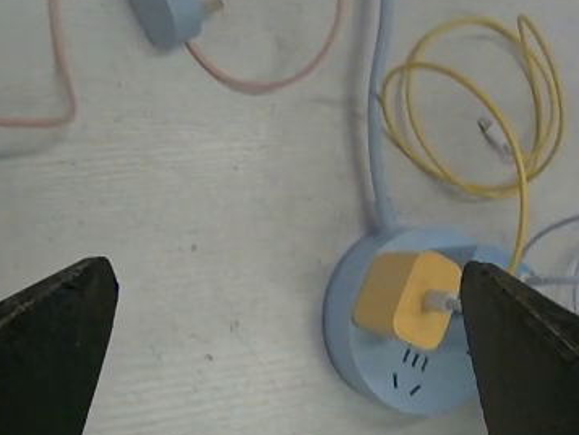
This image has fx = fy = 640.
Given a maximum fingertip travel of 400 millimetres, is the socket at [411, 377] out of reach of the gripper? nope
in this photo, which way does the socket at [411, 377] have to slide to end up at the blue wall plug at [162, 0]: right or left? left
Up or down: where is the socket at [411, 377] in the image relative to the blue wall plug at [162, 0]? down
